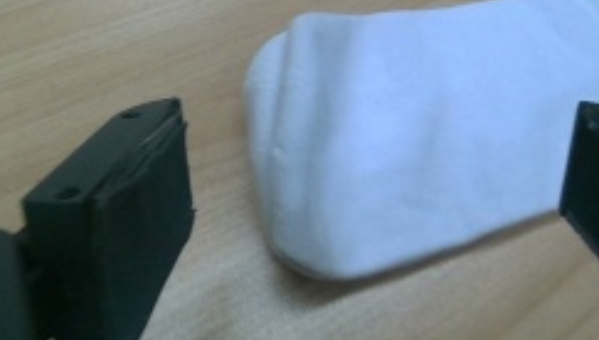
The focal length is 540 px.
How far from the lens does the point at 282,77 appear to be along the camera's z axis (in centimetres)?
16.8

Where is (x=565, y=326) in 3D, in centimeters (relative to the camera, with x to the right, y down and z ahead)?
(7.4, 4.4, 14.5)

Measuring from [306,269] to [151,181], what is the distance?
6.5cm

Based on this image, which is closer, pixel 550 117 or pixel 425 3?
pixel 550 117

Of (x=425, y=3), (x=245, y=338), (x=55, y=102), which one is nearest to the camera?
(x=245, y=338)

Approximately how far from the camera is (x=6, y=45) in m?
0.178

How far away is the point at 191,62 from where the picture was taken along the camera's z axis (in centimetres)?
17.9

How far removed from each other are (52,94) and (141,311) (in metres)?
0.108

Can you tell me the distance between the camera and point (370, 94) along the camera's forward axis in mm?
167

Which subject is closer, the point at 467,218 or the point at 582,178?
the point at 582,178

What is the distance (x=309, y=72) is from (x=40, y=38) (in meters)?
0.090

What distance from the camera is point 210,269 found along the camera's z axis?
148mm

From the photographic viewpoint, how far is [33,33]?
18.0 centimetres

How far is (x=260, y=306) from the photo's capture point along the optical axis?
14.4 centimetres

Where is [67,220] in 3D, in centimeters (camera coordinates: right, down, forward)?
(-3.0, 0.6, 7.2)

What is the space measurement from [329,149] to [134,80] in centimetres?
6.8

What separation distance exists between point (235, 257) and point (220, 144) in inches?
1.42

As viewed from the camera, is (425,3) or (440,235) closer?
(440,235)

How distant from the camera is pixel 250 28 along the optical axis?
187mm

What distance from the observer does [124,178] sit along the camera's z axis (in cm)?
8.1

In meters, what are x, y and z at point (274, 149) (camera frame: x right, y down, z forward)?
(-0.007, -0.006, 0.155)

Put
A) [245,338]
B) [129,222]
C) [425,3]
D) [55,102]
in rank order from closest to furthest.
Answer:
1. [129,222]
2. [245,338]
3. [55,102]
4. [425,3]

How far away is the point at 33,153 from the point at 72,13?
0.054 m
